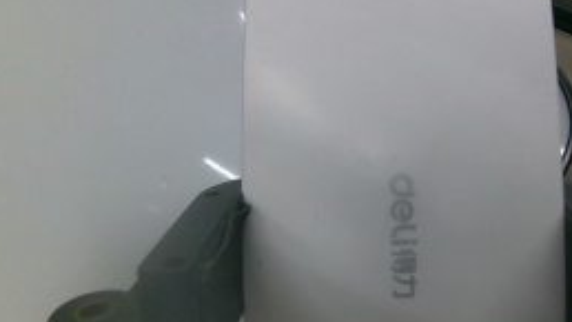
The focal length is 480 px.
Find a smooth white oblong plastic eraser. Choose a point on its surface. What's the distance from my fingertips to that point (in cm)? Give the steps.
Where the fingertips would meet: at (389, 212), depth ≈ 11.2 cm
Smooth white oblong plastic eraser: at (402, 167), depth ≈ 8.6 cm
Ahead = object depth - fingertip depth = 8.6 - 11.2 = -2.6 cm
Right of the fingertips ≈ 0.0 cm
Down from the fingertips ≈ -0.9 cm
Total distance = √(ahead² + right² + down²) = √((-2.6)² + 0.0² + (-0.9)²) = 2.8 cm
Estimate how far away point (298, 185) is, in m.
0.088
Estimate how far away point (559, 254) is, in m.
0.088
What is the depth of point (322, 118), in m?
0.088
